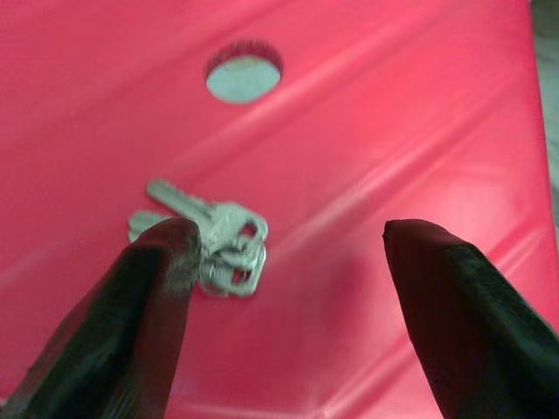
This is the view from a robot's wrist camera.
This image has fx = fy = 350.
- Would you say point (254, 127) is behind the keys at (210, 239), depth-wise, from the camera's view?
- yes
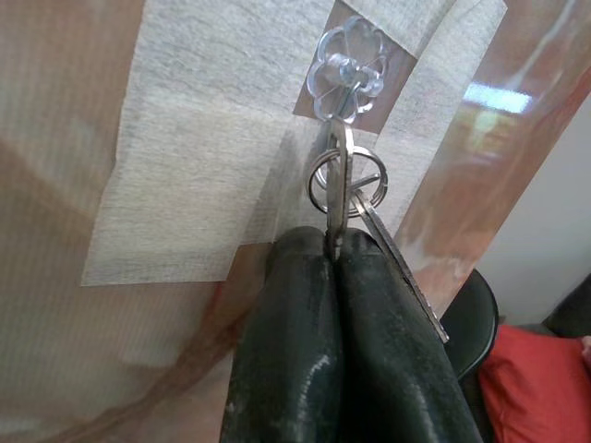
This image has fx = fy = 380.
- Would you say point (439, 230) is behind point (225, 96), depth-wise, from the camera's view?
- yes
